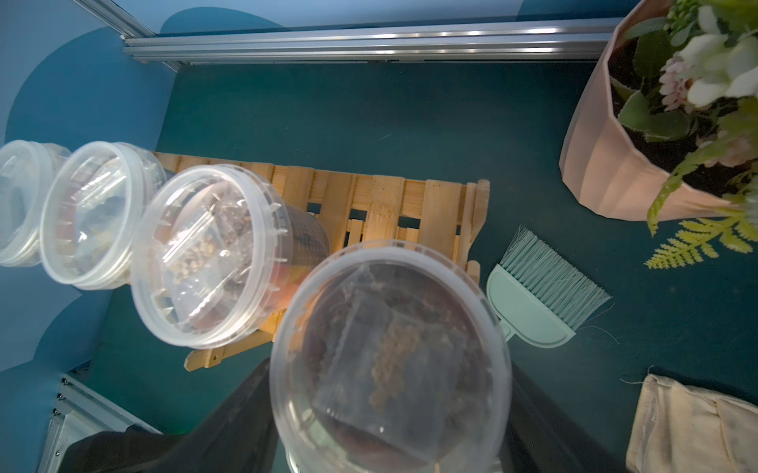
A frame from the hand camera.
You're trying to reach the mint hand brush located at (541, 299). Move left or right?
Right
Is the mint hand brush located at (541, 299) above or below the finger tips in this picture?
Above
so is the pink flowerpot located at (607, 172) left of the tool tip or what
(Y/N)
N
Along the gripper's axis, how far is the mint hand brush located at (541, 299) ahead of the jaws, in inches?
8.7in
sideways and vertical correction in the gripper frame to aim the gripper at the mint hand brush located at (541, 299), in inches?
Right 8.6in and down 6.5in
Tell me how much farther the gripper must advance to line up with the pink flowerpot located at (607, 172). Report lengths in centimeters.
19.6cm
